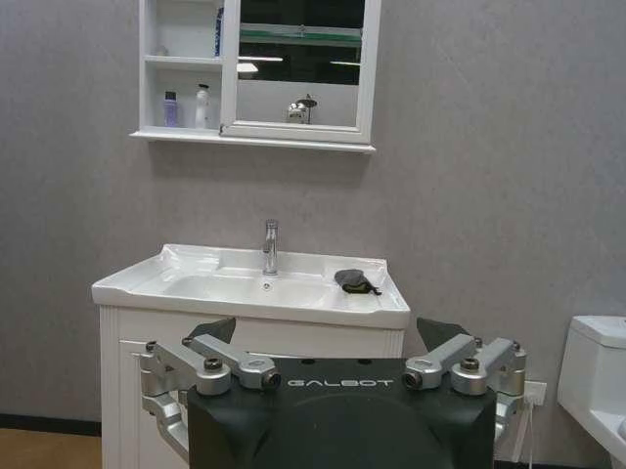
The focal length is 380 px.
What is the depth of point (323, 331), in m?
0.915
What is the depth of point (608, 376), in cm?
119.7
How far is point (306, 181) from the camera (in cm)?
130.4
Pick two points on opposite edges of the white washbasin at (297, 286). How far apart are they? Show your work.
Actual span ≈ 78.1 cm
Opposite edges: (118, 272), (400, 295)
Span in pixels = √((400 − 118)² + (295 − 272)²) = 283 px
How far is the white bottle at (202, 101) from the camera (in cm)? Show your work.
Actual span ≈ 14.0 cm
Opposite edges: (201, 128), (203, 84)
Span in pixels = √((203 − 201)² + (128 − 84)²) = 44 px
Distance = focal length × actual span / span in pixels = 380 × 14.0 / 44 = 120.9 cm
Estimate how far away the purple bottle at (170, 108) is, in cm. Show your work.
Actual span ≈ 11.4 cm
Opposite edges: (170, 91), (170, 126)
Span in pixels = 126 − 91 = 35 px
Distance = focal length × actual span / span in pixels = 380 × 11.4 / 35 = 123.8 cm
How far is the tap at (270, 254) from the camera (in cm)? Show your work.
Actual span ≈ 19.0 cm
Opposite edges: (270, 275), (271, 219)
Span in pixels = √((271 − 270)² + (275 − 219)²) = 56 px
Distance = focal length × actual span / span in pixels = 380 × 19.0 / 56 = 128.9 cm
